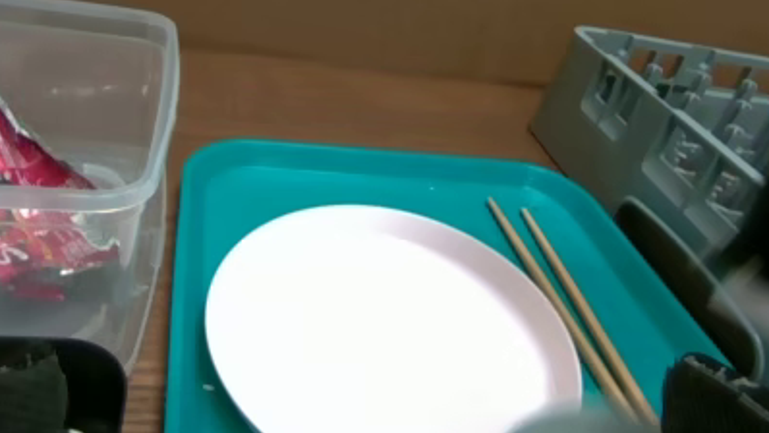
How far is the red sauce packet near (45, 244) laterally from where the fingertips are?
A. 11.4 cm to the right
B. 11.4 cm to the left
B
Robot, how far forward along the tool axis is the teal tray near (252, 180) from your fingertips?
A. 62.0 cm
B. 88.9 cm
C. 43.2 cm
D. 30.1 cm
D
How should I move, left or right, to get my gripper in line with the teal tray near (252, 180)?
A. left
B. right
A
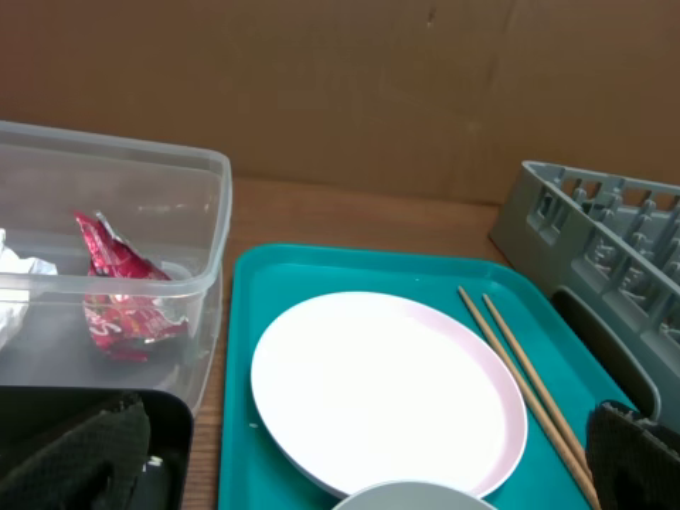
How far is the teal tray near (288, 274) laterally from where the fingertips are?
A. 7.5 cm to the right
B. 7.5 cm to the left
B
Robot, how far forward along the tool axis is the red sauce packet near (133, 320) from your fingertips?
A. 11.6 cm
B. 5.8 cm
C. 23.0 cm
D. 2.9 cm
A
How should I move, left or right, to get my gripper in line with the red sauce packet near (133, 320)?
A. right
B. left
B
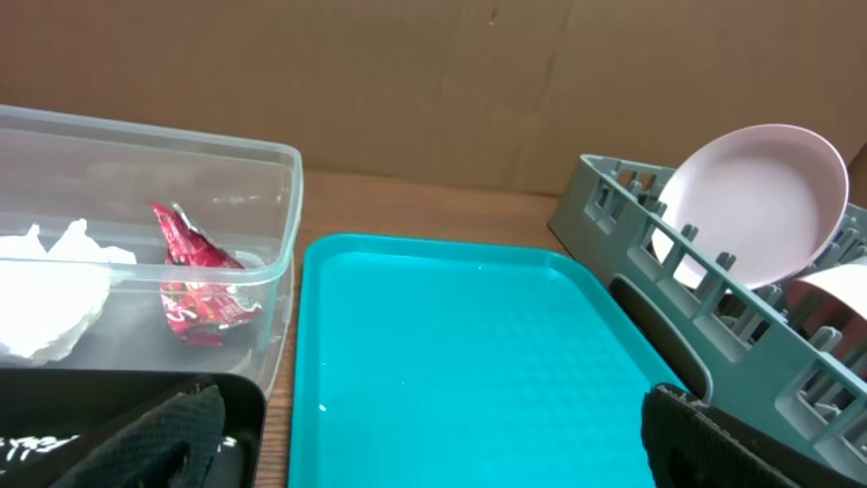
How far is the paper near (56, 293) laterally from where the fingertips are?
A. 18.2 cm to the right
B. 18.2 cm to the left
B
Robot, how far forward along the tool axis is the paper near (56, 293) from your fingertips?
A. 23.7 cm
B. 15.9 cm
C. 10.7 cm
C
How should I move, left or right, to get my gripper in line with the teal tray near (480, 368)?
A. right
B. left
A
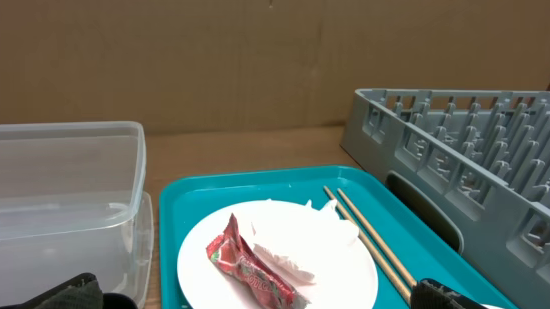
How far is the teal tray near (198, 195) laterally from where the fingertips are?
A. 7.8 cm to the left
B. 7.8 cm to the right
A
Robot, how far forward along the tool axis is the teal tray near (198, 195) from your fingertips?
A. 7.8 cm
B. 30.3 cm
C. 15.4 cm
B
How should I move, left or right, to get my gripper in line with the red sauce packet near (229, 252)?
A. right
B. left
B
